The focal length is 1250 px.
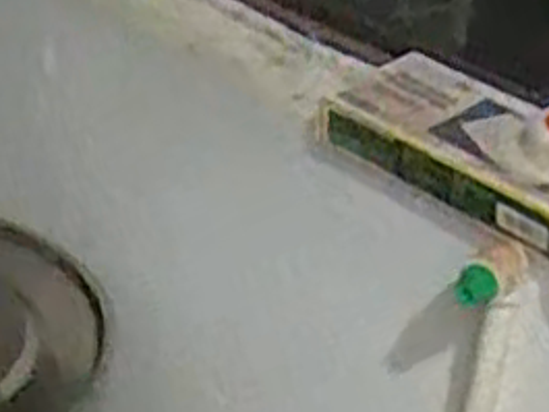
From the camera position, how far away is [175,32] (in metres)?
1.177

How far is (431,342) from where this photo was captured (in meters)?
1.058

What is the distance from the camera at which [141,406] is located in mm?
1328

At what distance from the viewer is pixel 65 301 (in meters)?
1.349

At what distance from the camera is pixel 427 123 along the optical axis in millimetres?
982

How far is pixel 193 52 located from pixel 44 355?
40.6 centimetres

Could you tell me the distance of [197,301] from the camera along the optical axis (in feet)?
4.151

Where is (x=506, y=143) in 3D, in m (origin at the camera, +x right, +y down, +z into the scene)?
(0.172, -0.046, 0.935)

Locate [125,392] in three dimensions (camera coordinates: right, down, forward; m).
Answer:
(-0.160, 0.199, 1.325)

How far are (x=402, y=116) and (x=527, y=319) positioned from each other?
184 mm

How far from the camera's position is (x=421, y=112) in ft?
3.223

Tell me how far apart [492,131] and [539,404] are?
0.702 ft

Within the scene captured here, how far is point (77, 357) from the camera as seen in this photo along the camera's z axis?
4.514 feet

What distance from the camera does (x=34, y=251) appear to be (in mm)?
1338

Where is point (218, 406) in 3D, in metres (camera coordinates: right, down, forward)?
(-0.059, 0.214, 1.321)
